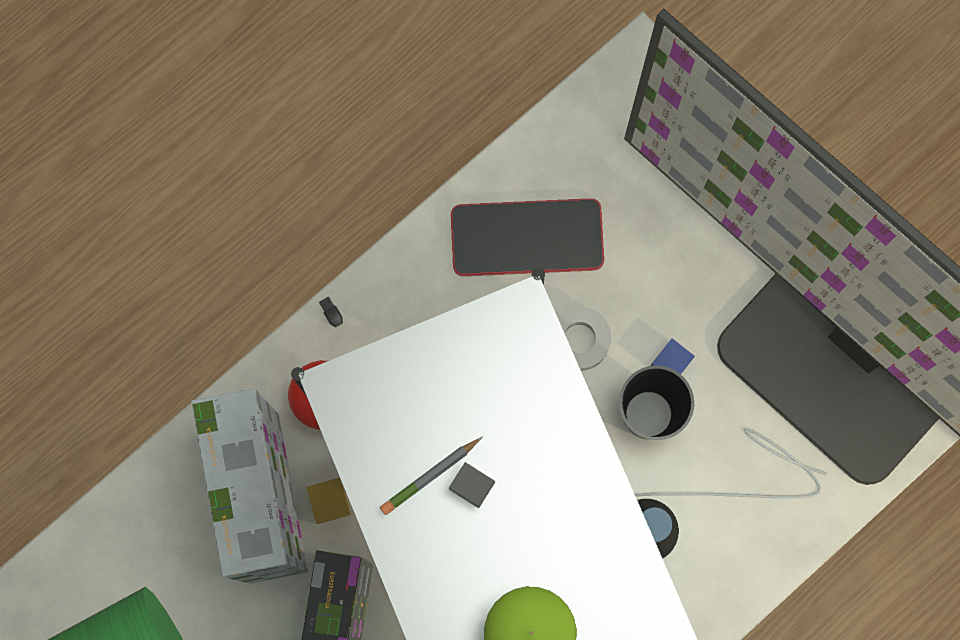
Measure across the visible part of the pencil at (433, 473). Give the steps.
Physical size ≈ 9.1 cm
Opposite edges: (382, 511), (483, 436)
Size in the image = √((483 − 382)² + (511 − 436)²) = 126 px
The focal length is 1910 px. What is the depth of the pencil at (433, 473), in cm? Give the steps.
Distance from the camera = focal length × physical size ÷ size in the image = 1910 × 9.1 ÷ 126 = 137.9 cm
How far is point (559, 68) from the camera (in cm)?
283.0
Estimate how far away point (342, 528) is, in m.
1.924
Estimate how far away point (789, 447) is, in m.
1.935
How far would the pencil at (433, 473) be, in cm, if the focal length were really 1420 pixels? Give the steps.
Distance from the camera = focal length × physical size ÷ size in the image = 1420 × 9.1 ÷ 126 = 102.6 cm
